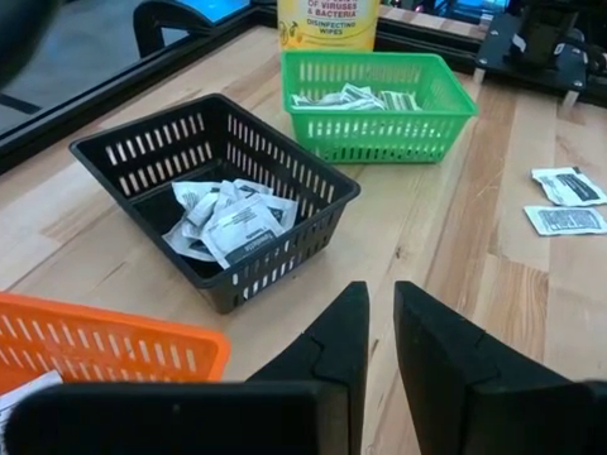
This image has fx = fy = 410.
Prompt: Suppose the lens faces north horizontally: is the black bin seen at x=204, y=140 more to the east or west of the image centre?
Response: west

Prompt: If a hook dragged the white packet seen at x=554, y=220 horizontally until it lined up with the picture's centre, would it move left or right?
Response: left

Prompt: When packing items in order from the camera's right side to its left side, would the gripper be packed after the white packet seen at x=554, y=220?
Response: yes

